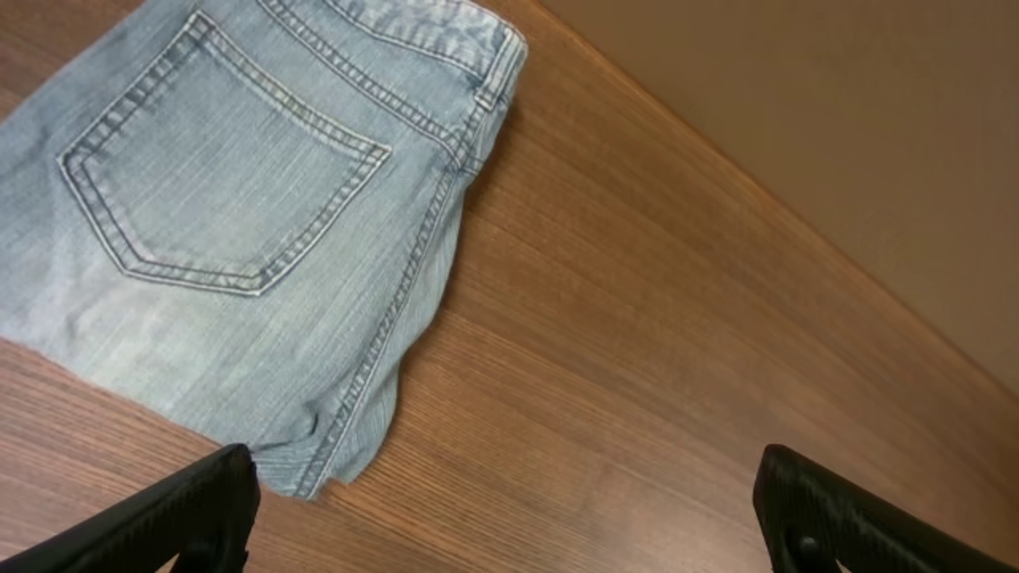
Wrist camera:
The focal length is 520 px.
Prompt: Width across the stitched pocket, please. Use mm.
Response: 125mm.

